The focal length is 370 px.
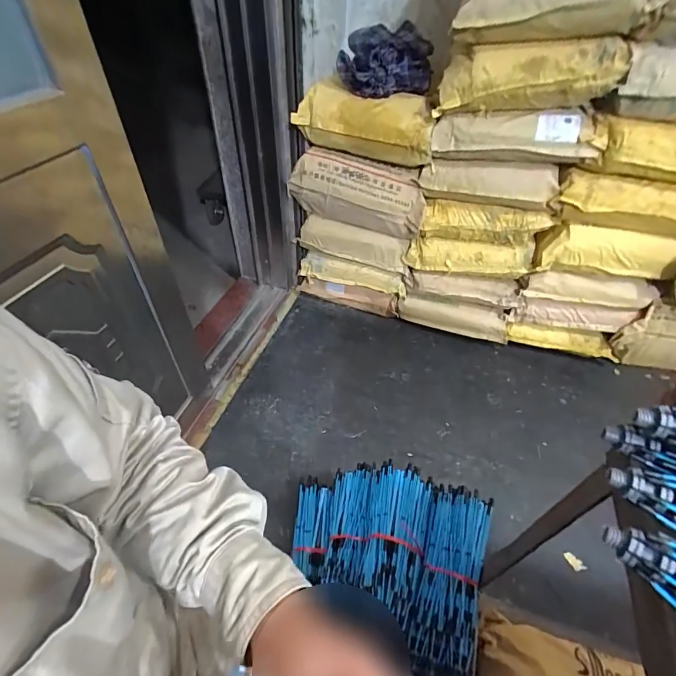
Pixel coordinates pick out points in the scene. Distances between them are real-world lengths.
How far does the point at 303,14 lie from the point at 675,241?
3.838ft

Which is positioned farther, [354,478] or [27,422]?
[354,478]

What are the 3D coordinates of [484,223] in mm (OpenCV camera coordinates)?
(469, -367, 1205)

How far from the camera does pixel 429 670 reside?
0.622 m

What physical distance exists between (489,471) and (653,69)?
1.055 metres

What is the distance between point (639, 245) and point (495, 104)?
57.9 centimetres

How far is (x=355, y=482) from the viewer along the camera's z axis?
87.6cm

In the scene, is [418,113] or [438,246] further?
[438,246]

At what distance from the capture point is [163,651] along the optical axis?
317 mm

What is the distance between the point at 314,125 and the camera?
1.138m

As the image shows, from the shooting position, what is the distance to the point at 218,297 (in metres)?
1.604

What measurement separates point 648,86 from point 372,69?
66.9 centimetres

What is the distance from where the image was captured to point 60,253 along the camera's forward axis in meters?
0.633

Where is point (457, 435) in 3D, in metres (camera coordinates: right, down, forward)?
(0.375, 0.309, 1.182)

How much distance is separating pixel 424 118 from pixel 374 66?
0.640 feet

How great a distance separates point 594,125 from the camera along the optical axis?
3.152 feet

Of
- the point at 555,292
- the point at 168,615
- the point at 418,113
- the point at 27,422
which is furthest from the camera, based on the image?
the point at 555,292

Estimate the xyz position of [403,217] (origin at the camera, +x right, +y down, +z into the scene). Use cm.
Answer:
(21.8, -40.0, 124.8)

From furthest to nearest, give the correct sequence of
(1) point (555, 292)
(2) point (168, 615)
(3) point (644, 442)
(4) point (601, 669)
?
(1) point (555, 292) → (4) point (601, 669) → (2) point (168, 615) → (3) point (644, 442)

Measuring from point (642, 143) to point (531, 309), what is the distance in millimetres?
538

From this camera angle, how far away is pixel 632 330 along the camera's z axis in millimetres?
1239

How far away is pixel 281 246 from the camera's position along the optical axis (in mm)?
1541

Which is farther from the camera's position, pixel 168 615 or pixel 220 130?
pixel 220 130
